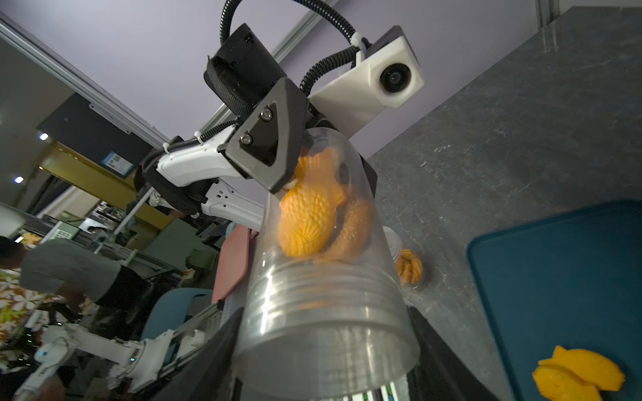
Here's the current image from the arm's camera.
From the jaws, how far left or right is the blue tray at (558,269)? 31.9 cm right
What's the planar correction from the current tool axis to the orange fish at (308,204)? 0.7 cm left and 3.9 cm up
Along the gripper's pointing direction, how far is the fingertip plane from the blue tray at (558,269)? 17.1 cm
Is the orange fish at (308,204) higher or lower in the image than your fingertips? higher
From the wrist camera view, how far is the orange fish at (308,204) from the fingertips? 4.8 cm
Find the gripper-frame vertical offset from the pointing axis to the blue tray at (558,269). 13.4 cm down
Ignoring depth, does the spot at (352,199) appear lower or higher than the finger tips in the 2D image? higher
